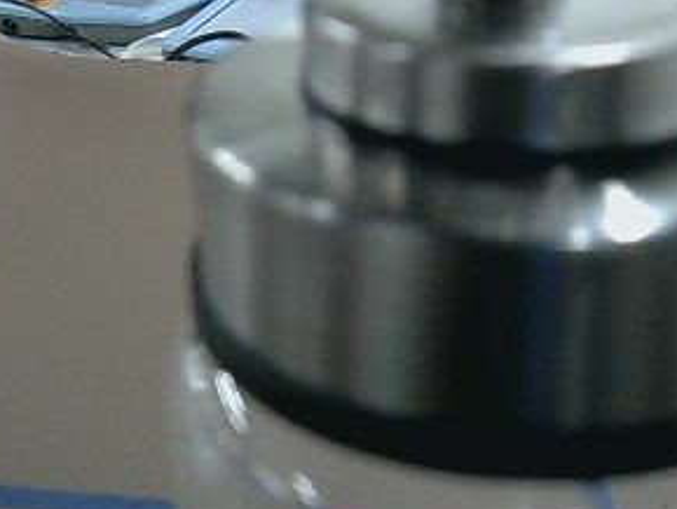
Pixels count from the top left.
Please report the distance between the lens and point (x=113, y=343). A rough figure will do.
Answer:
around 39 cm
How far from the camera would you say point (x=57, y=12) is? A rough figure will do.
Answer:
around 104 cm
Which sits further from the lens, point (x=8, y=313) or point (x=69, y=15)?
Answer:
point (x=69, y=15)
